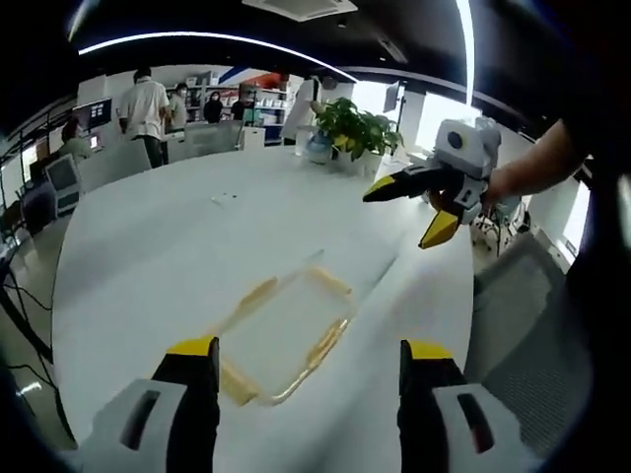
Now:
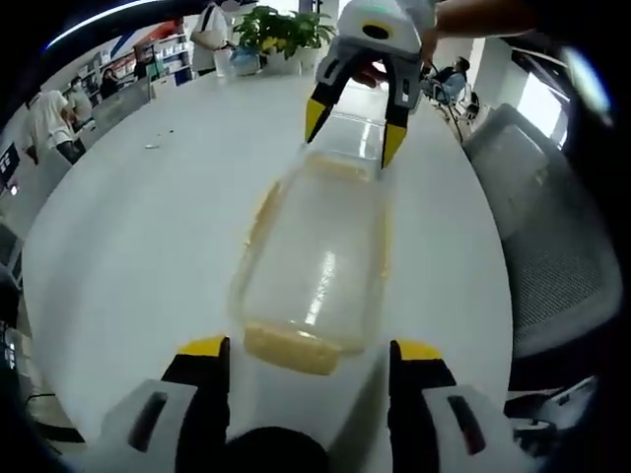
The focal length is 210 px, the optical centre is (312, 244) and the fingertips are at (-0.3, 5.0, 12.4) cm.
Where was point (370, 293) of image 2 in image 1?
[296, 373]
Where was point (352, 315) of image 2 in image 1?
[275, 379]
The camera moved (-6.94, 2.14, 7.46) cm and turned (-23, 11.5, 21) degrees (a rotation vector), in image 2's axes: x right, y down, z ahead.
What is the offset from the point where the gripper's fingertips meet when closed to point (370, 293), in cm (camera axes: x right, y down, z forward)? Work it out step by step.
In image 1: (296, 373)
Lens distortion: large, but it mostly cancels out here
Corrected for the turn = (296, 373) rotated by (23, -11.5, -21) degrees = (286, 283)
Parallax in x = 286 − 370 = -84 px
Pixels from centre = 286 − 312 = -26 px
Depth = (focal length × move right − pixels from centre × move ahead) ÷ parallax = (210 × (-6.94) − (-26) × 7.46) ÷ (-84) = (-1457.4 − (-193.96)) ÷ (-84) = -1263.44 ÷ (-84) = 15.0 cm
Right of the camera ≈ 4.4 cm
Down from the camera ≈ 3.7 cm
From the fingertips = (right, down, depth) − fingertips = (4.4, 3.7, 15.0) − (-0.3, 5.0, 12.4) = (4.7, -1.3, 2.6) cm
Between the fingers? no
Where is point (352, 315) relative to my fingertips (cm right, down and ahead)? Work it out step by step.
In image 1: (275, 379)
Lens distortion: large, but it mostly cancels out here
Corrected for the turn = (275, 379) rotated by (23, -11.5, -21) degrees = (271, 294)
Parallax in x = 271 − 352 = -81 px
Pixels from centre = 271 − 312 = -41 px
Depth = (focal length × move right − pixels from centre × move ahead) ÷ parallax = (210 × (-6.94) − (-41) × 7.46) ÷ (-81) = (-1457.4 − (-305.86)) ÷ (-81) = -1151.54 ÷ (-81) = 14.2 cm
Right of the camera ≈ 2.9 cm
Down from the camera ≈ 5.1 cm
From the fingertips = (right, down, depth) − fingertips = (2.9, 5.1, 14.2) − (-0.3, 5.0, 12.4) = (3.2, 0.1, 1.8) cm
Between the fingers? no
